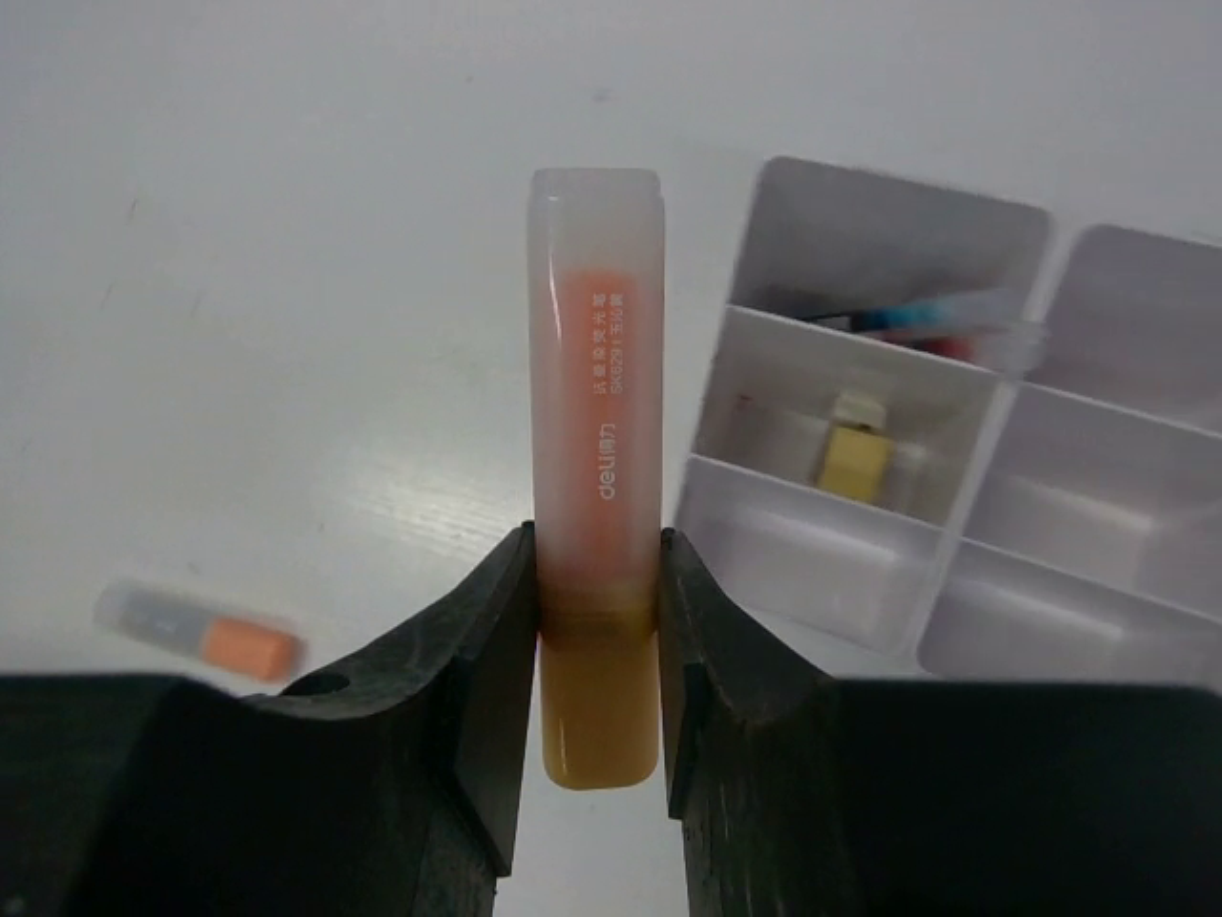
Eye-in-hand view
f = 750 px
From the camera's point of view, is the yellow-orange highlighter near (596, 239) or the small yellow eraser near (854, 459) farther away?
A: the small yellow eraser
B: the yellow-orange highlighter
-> A
